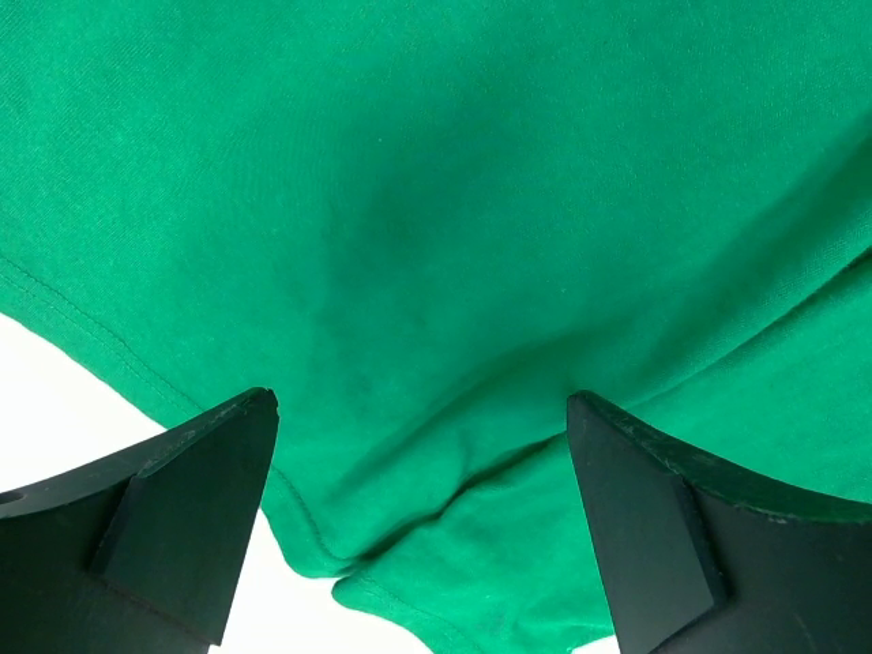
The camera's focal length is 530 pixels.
1. Going 0.6 inches along the direction the fingers point: short of the green cloth located at (425, 218) still? True or false?
True.
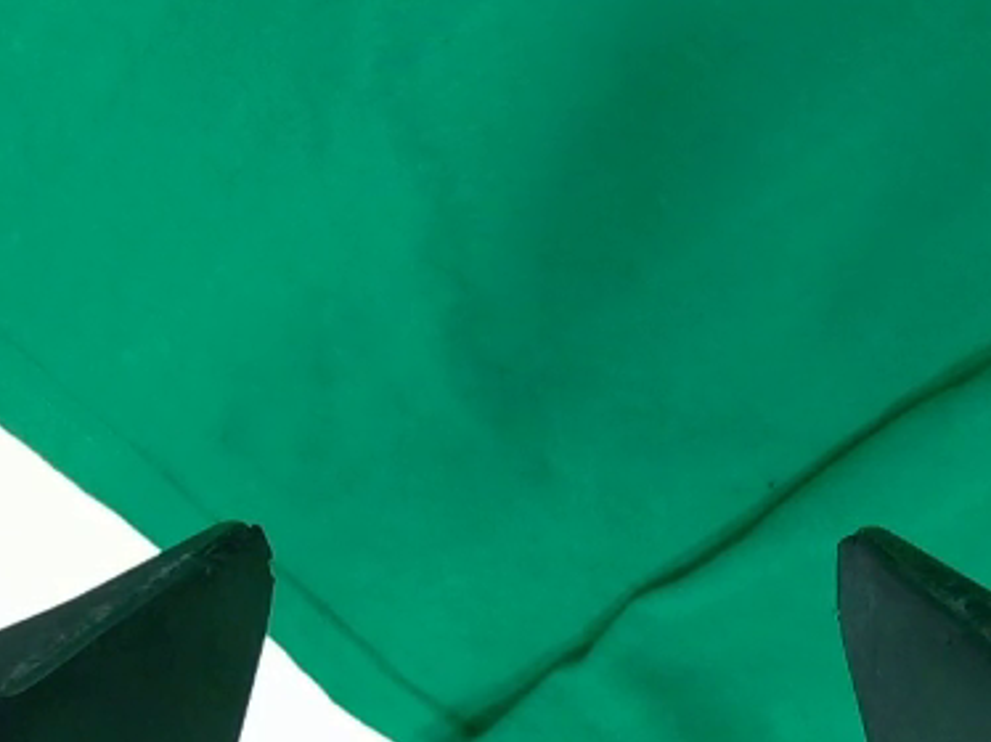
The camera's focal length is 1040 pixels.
2. Going 1.6 inches along the direction the fingers point: short of the green cloth located at (568, 197) still? True or false?
True.
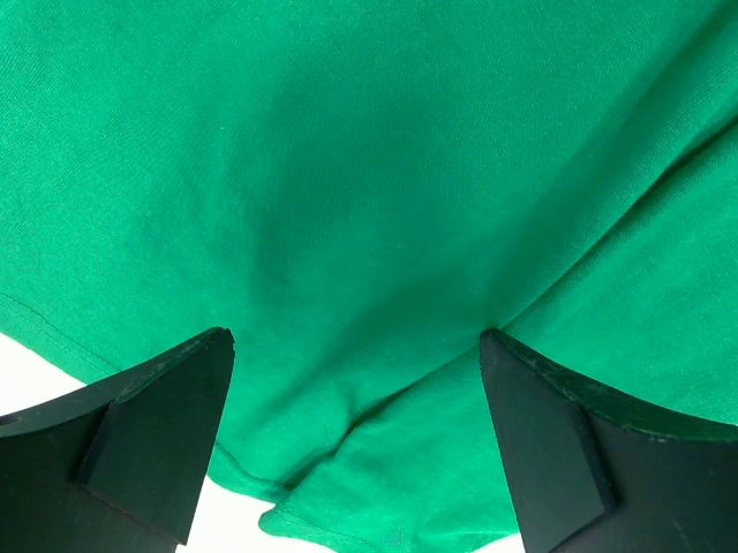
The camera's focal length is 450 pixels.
3. Going 0.6 inches along the direction the fingers point: short of the green cloth located at (358, 184) still? True or false?
True.
